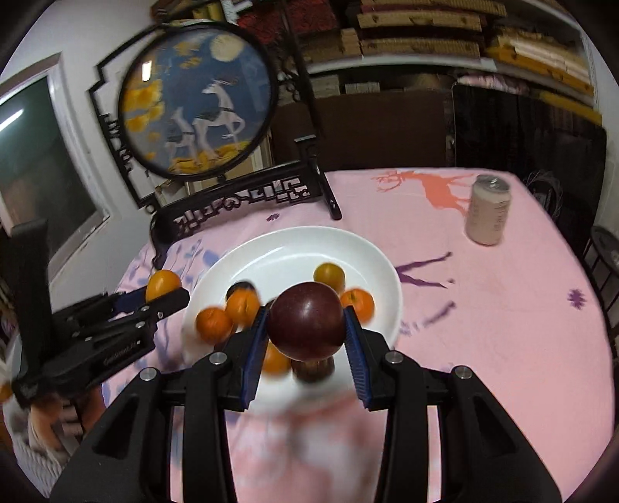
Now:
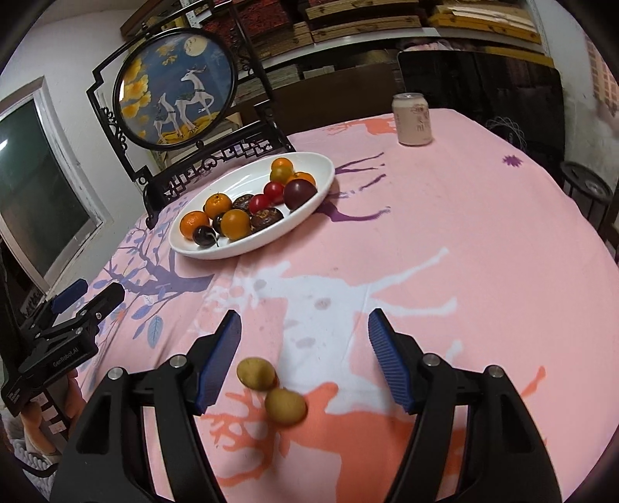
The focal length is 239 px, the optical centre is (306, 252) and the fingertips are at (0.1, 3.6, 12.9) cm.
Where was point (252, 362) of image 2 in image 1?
out of view
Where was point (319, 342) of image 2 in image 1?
out of view
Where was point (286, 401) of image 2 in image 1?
out of view
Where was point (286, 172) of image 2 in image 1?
[338, 279]
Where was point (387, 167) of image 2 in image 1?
[457, 287]
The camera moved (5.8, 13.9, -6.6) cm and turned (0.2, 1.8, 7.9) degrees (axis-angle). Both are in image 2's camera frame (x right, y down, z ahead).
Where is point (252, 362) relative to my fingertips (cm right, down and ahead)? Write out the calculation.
Match in image 1: out of view, so can't triangulate
Depth by eye: about 14.4 cm
Right of the camera: about -3.6 cm
Down from the camera: about 7.3 cm
From the fingertips = (right, down, depth) - fingertips = (-3.6, 7.3, 14.4) - (0.1, 3.6, 12.9) = (-3.7, 3.7, 1.5) cm
Between the fingers? no
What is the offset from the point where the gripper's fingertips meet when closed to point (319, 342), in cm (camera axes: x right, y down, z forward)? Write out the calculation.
Match in image 1: out of view, so can't triangulate
Depth by eye: about 16.4 cm
Right of the camera: about 1.0 cm
Down from the camera: about 6.5 cm
From the fingertips = (right, down, depth) - fingertips = (1.0, 6.5, 16.4) - (0.1, 3.6, 12.9) = (0.9, 2.9, 3.5) cm
Between the fingers? no
